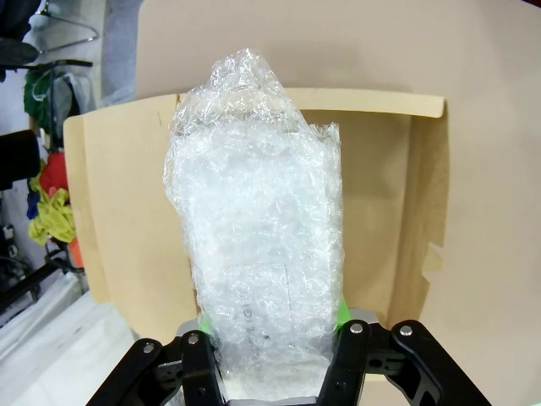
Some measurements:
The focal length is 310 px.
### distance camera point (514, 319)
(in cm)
29

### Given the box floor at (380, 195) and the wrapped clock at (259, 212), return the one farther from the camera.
box floor

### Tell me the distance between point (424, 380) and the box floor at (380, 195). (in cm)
22

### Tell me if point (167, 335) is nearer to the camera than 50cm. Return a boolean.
true

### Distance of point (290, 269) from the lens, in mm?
95

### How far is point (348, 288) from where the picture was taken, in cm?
31

